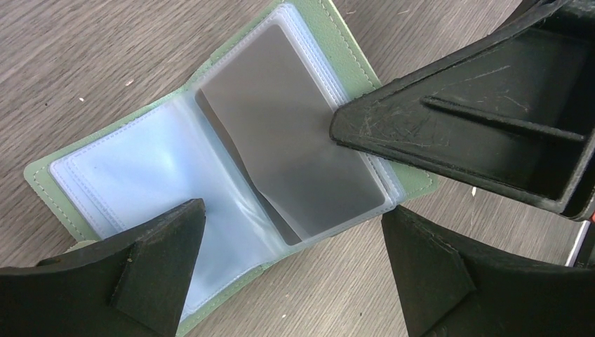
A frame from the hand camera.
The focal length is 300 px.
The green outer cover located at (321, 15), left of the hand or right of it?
Right.

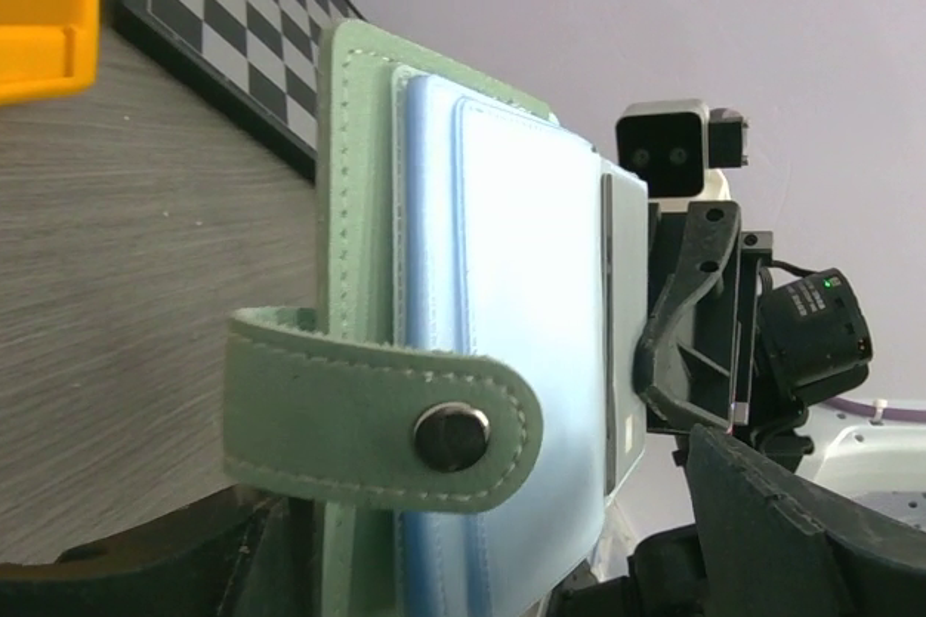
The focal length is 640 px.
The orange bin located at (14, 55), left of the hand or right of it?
Left.

